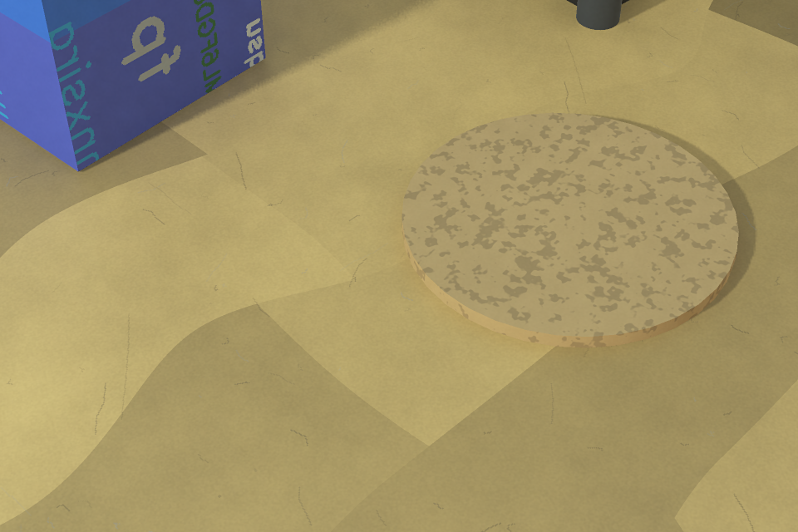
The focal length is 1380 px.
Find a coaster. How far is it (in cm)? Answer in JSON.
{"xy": [569, 229], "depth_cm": 36.5}
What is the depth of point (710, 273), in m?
0.35
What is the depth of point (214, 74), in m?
0.41
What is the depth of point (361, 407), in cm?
32.6
